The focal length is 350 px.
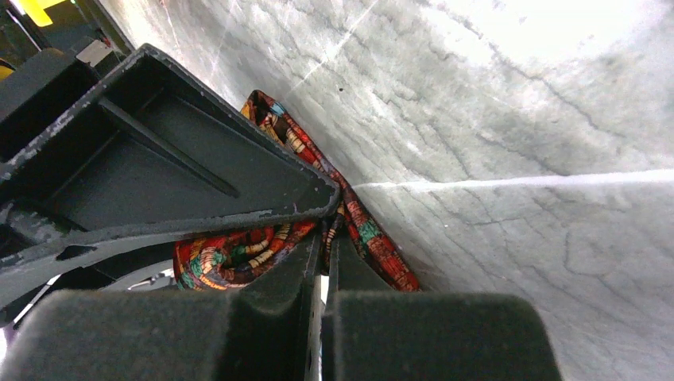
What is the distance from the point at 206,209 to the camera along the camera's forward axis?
0.114 meters

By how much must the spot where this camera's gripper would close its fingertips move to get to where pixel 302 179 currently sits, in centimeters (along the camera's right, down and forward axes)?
(-0.9, -2.2, -2.4)

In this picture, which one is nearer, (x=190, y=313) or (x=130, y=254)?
(x=190, y=313)

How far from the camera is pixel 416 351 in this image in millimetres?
30

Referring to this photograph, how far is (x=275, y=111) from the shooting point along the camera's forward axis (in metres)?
0.135

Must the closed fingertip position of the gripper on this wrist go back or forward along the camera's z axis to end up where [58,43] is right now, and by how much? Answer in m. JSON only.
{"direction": "forward", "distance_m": 0.269}

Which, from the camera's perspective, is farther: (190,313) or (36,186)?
(36,186)

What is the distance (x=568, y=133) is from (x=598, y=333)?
0.149 ft

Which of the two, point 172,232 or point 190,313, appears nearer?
point 190,313

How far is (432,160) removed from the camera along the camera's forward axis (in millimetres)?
80

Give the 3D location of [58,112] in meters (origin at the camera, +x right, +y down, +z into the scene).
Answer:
(-0.094, -0.025, 0.113)

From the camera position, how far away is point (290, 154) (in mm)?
125

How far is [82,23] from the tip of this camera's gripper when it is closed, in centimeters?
46.3

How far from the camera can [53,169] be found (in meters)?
0.102

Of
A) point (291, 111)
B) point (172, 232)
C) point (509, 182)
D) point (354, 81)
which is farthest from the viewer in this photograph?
point (291, 111)

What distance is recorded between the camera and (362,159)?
106 mm

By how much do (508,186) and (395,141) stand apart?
0.030 metres

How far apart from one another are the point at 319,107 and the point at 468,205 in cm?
5.6

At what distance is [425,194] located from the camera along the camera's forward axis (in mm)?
90

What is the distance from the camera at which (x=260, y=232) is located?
123 millimetres

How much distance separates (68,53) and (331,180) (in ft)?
0.309

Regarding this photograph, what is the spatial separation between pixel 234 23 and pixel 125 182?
6.8cm

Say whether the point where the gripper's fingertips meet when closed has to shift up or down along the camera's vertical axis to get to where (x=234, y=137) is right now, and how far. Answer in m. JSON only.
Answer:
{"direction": "up", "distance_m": 0.037}

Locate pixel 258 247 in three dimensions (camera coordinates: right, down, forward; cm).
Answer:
(-3.0, 2.1, 12.1)

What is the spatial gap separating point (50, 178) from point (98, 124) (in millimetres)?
21

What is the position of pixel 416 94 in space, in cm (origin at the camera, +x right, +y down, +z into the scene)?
(1.5, -2.0, 7.2)

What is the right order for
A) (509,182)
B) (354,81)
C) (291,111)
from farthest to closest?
(291,111) → (354,81) → (509,182)
